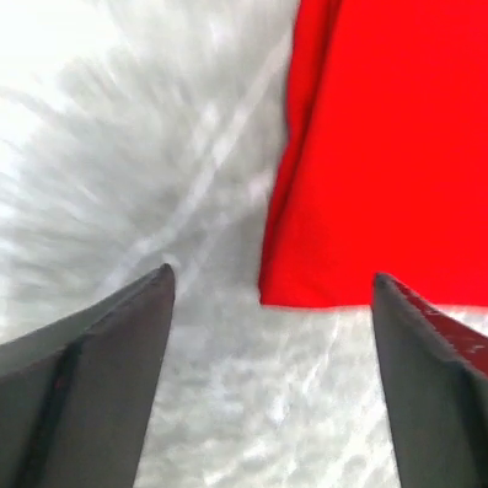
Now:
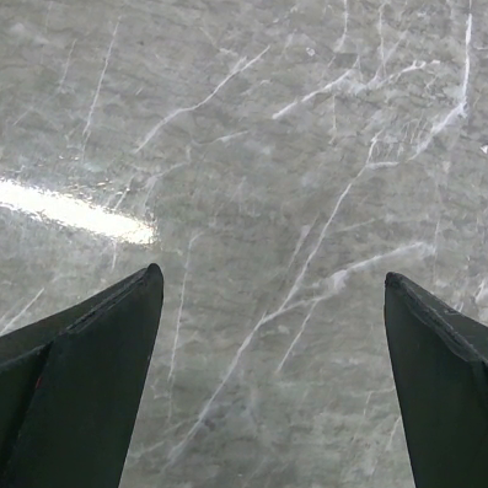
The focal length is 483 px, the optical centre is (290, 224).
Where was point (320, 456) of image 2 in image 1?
[217, 410]
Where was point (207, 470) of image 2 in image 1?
hidden
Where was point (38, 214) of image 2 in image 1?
out of view
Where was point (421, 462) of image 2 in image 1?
on the gripper
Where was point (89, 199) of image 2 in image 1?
out of view
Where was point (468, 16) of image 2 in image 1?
out of view
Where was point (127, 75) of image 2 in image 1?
out of view
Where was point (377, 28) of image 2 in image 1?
out of view
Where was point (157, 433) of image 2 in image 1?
out of view
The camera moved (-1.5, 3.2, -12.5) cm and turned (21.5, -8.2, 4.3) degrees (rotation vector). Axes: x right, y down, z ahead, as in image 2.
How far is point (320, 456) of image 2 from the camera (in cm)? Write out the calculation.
Match in image 1: (217, 410)
Lens distortion: small
Corrected for the turn = (217, 410) rotated by (-21.5, 8.2, -4.3) degrees = (303, 668)
Parallax in y = 668 - 456 = 212 px
Pixels from centre = 668 - 224 = 444 px
Depth = (focal length * move down - pixels from centre * move ahead) / parallax = (483 * 3.2 - 444 * (-12.5)) / 212 = (1545.6 - (-5550)) / 212 = 7095.6 / 212 = 33.5 cm
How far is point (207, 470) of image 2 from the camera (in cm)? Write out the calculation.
Match in image 1: hidden, so can't triangulate
Depth by eye ~ 31.1 cm
